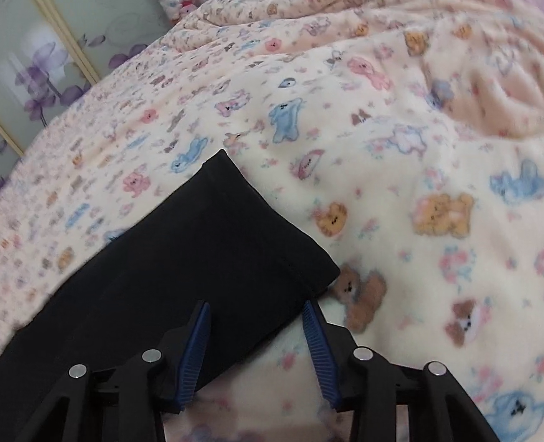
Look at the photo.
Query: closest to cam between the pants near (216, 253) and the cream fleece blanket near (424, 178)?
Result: the cream fleece blanket
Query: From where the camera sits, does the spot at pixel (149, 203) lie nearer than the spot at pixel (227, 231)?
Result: no
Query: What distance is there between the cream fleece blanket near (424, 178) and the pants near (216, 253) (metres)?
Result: about 0.133 meters
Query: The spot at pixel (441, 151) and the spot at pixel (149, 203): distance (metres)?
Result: about 0.238 meters
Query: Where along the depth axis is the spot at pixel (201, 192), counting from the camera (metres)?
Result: about 0.191 meters
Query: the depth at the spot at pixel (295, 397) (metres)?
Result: about 0.101 meters
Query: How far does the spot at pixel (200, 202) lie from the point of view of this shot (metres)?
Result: about 0.186 meters
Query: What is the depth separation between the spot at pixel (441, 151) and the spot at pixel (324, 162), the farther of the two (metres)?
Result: about 0.040 meters
